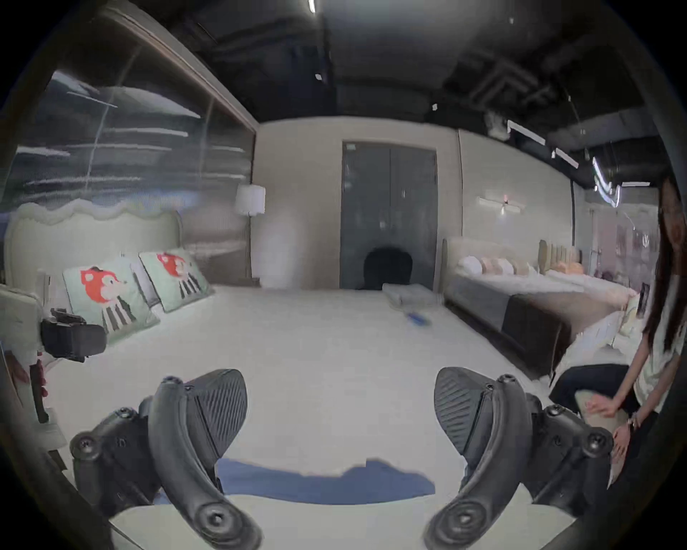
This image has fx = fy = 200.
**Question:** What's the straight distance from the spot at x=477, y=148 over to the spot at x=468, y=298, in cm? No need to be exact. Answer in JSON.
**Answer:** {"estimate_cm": 255}

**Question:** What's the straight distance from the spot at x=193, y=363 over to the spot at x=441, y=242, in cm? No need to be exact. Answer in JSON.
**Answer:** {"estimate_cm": 315}

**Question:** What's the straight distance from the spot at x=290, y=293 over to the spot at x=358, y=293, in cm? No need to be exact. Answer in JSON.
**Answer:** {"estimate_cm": 44}

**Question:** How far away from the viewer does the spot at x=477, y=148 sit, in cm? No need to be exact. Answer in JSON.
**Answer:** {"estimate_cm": 248}

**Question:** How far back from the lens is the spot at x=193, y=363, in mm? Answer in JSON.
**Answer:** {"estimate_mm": 463}

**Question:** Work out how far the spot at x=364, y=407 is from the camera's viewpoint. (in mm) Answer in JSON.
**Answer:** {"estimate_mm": 389}

